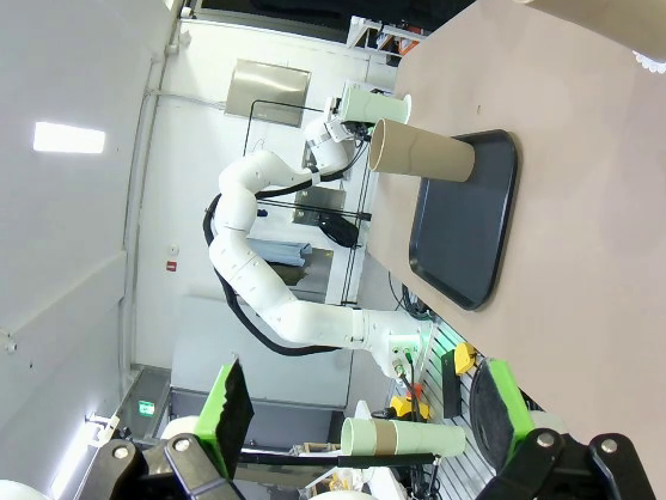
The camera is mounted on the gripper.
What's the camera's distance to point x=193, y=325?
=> 4.42 m.
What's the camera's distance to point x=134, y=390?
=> 4.38 m.
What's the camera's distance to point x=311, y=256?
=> 4.55 m.
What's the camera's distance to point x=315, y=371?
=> 4.64 m.
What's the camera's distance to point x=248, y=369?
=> 4.53 m.
